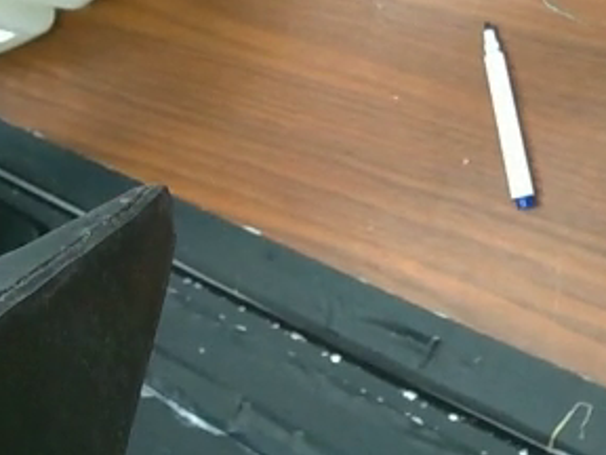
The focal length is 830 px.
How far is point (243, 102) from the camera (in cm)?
44.5
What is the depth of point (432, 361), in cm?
37.7
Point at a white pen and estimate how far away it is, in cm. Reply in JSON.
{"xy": [497, 72], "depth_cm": 37.5}
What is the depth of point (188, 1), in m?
0.474
